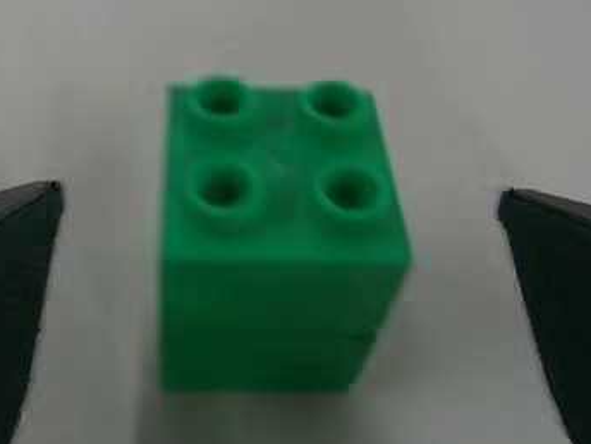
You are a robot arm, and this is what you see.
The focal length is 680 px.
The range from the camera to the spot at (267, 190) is 10.0 cm.
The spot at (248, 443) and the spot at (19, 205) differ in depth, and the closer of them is the spot at (19, 205).
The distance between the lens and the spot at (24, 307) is 8.3 cm.
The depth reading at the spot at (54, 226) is 9.1 cm.
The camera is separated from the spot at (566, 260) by 8.7 cm.
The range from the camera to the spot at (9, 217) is 7.6 cm.
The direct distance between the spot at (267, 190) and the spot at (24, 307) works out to 3.7 cm.
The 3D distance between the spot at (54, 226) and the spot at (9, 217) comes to 1.5 cm.
